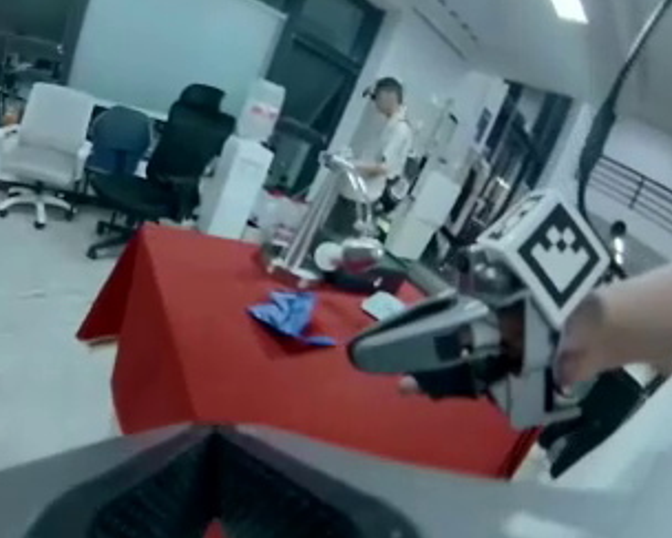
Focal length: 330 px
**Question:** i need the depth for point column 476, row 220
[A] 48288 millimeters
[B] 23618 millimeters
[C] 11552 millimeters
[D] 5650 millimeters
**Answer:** D

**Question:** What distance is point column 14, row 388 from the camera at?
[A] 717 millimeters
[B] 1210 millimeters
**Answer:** A

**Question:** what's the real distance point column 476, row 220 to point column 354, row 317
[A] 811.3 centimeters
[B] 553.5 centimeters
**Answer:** B

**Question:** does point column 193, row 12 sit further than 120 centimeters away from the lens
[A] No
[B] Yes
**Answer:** B

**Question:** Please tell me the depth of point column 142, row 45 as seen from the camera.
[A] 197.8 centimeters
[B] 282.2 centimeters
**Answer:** A

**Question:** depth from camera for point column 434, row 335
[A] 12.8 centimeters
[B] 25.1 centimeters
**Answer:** B

